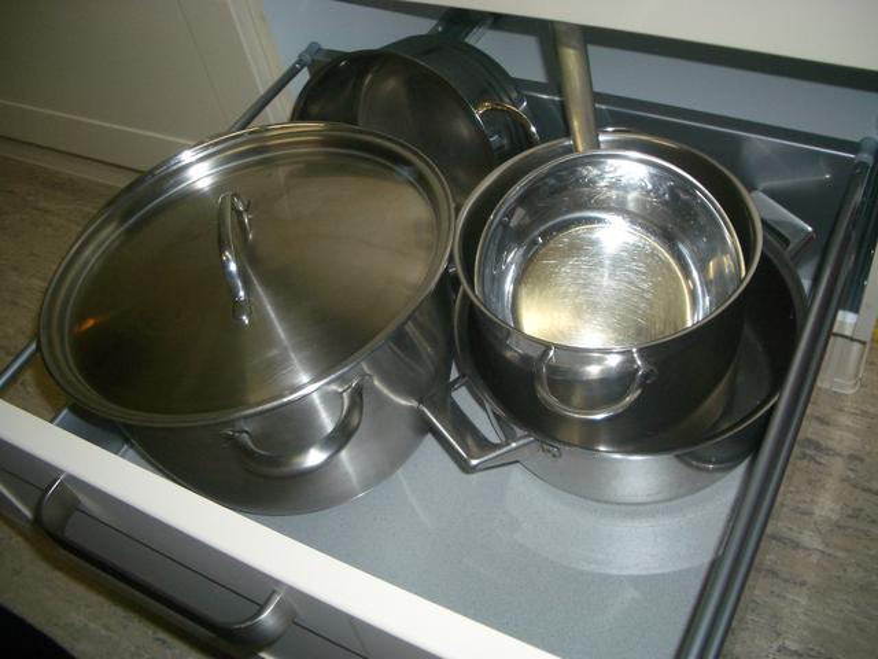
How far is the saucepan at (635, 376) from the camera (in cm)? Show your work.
Endpoints: (607, 130), (607, 447)
Actual size ≈ 26.9 cm
Size in the image = 447 − 130 = 317 px
Focal length ≈ 890 px
Depth = focal length × actual size ÷ size in the image = 890 × 26.9 ÷ 317 = 75.5 cm
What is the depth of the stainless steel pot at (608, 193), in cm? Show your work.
Endpoints: (608, 130), (608, 447)
Actual size ≈ 26.9 cm
Size in the image = 447 − 130 = 317 px
Depth = focal length × actual size ÷ size in the image = 890 × 26.9 ÷ 317 = 75.5 cm
